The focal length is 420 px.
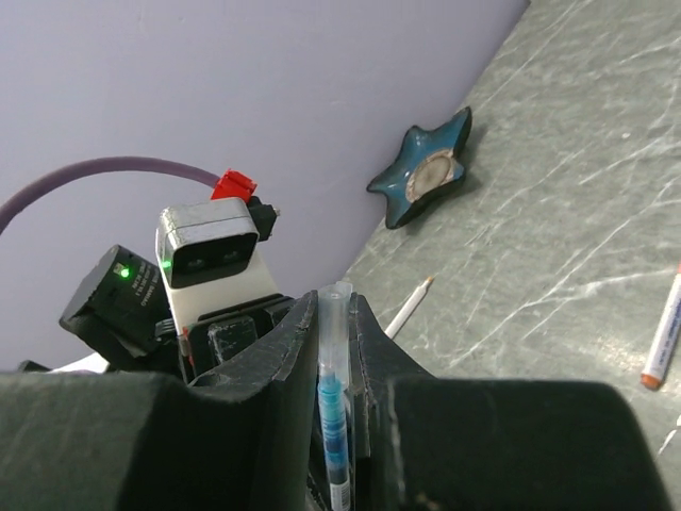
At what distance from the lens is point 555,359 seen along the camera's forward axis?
1.246ft

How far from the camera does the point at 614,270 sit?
1.245 ft

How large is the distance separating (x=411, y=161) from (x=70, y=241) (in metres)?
0.54

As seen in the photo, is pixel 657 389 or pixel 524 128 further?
pixel 524 128

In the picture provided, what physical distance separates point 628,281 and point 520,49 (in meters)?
0.47

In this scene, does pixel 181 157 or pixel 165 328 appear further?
pixel 181 157

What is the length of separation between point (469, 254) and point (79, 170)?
0.44 m

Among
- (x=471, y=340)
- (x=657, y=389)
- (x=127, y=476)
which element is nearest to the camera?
(x=127, y=476)

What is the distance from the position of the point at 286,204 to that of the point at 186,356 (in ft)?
1.66

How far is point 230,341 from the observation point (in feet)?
0.66

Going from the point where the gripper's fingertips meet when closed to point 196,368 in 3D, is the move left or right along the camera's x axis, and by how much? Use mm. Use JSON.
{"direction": "left", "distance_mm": 69}

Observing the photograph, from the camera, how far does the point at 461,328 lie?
482mm

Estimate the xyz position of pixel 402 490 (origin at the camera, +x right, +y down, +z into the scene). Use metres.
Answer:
(0.004, 0.017, 0.030)

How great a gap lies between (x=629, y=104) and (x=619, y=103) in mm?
13

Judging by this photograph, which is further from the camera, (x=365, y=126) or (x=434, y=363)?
(x=365, y=126)

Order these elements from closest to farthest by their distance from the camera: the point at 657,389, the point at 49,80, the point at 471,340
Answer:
the point at 657,389 → the point at 471,340 → the point at 49,80

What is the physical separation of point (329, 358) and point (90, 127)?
577 mm

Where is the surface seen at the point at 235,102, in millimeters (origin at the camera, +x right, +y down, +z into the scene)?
(-168, -225, 624)

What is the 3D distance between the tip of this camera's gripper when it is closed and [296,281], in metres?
0.60

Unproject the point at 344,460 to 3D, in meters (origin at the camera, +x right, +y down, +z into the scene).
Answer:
(-0.002, 0.084, 0.169)

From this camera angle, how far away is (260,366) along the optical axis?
0.276ft

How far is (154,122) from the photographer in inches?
23.22

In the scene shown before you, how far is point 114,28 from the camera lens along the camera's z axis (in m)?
0.54

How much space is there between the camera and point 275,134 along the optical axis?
25.90 inches

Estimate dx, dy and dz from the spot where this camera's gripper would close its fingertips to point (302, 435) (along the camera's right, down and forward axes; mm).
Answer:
(-5, 24, -52)

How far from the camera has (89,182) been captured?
579 mm

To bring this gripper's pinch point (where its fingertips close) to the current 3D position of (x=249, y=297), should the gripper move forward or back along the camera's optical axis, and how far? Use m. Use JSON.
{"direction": "forward", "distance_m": 0.081}
